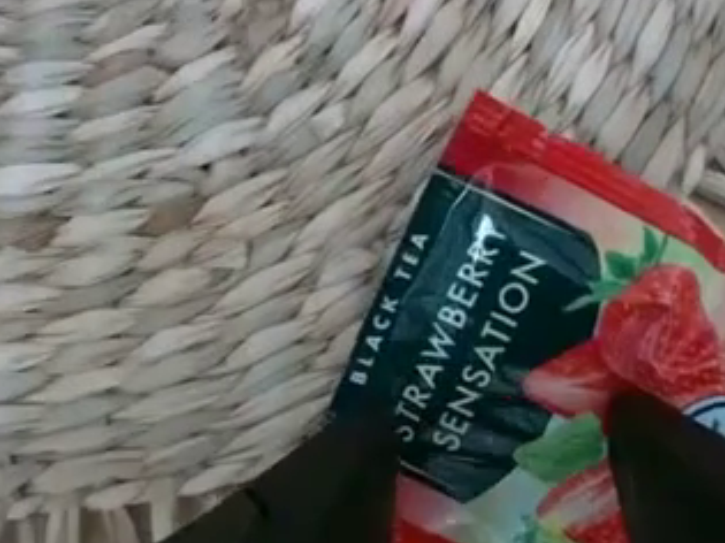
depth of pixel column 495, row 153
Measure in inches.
The depth is 4.0 inches.
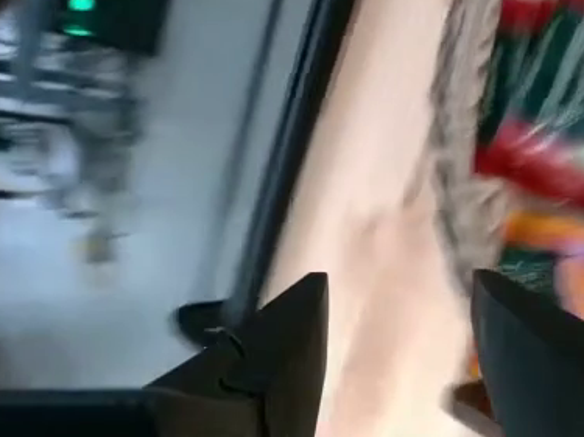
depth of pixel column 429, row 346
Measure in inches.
The depth is 10.7 inches.
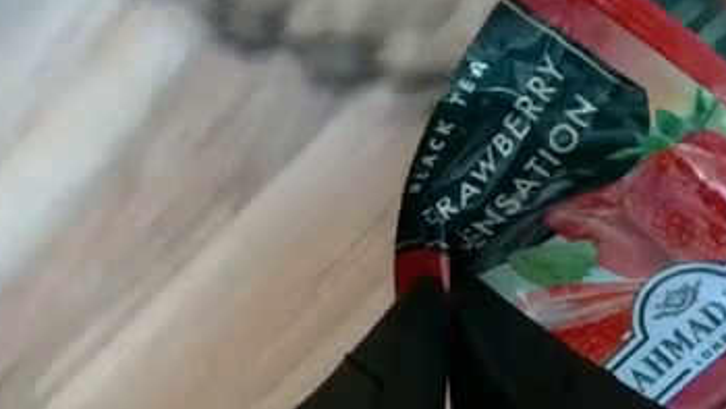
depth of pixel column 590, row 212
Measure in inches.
The depth is 4.0 inches.
